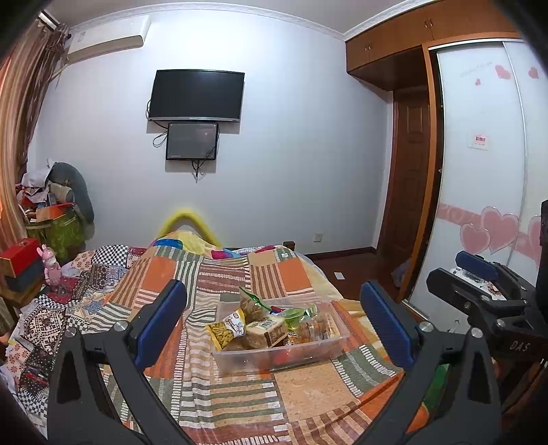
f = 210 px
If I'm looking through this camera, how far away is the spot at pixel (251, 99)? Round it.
152 cm
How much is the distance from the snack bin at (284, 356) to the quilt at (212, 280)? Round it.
46 cm
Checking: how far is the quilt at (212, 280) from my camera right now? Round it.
71 cm
